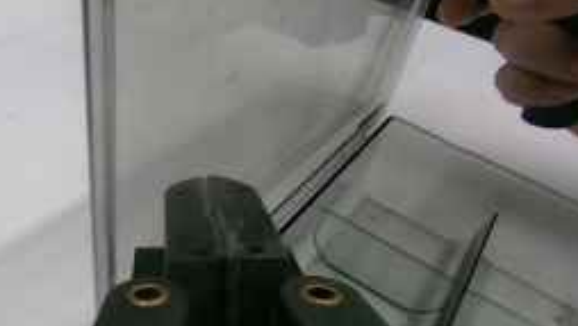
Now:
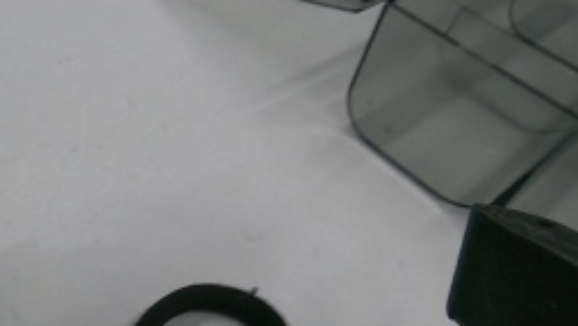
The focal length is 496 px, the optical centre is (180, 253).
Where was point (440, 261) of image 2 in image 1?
out of view
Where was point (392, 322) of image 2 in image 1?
out of view
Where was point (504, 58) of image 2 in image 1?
hidden
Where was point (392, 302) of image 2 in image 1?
out of view
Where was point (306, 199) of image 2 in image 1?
out of view
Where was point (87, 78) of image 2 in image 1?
out of view
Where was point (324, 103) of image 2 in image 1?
out of view
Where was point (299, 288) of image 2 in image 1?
out of view
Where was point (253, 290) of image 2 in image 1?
out of view
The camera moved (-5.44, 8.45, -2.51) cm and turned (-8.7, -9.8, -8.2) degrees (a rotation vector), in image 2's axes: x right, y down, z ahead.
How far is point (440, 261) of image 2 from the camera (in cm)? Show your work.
Same point in image 1: out of view, so can't triangulate
Depth ≈ 14.8 cm
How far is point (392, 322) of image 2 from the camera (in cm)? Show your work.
Same point in image 1: out of view, so can't triangulate
Depth ≈ 13.5 cm
